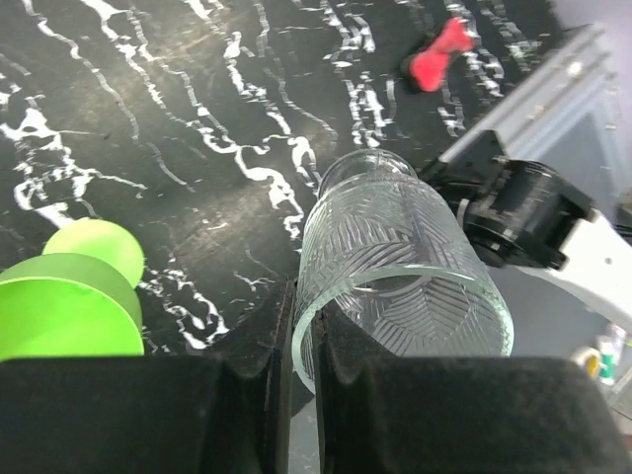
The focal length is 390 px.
I need to know: is the spot at 307,16 nearer the camera than the spot at 31,201 is?
=> no
I'm checking: the spot at 160,108 further than 60 cm from the camera?
=> no
From where this photo was taken, how far away is the spot at 505,83? A rough figure will do. Reply in plain English.
=> From the viewpoint of this photo, the spot at 505,83 is 43 cm away.
